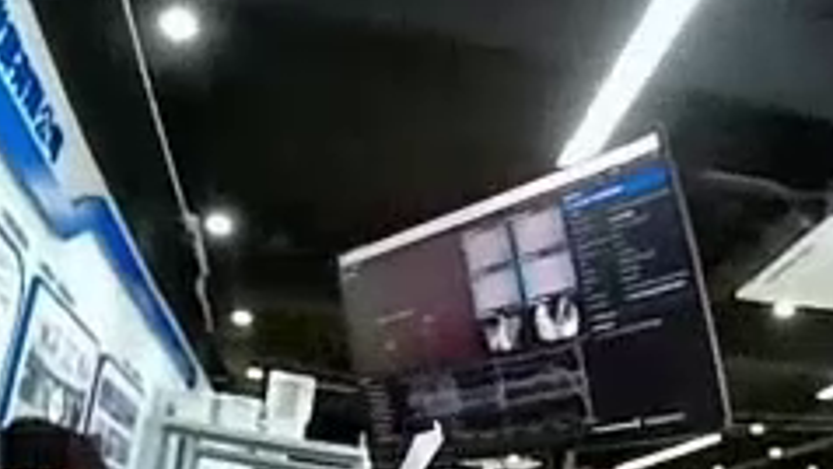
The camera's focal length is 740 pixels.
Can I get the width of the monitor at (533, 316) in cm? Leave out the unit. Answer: 33.7
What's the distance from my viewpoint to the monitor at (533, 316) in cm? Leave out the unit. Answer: 94.8
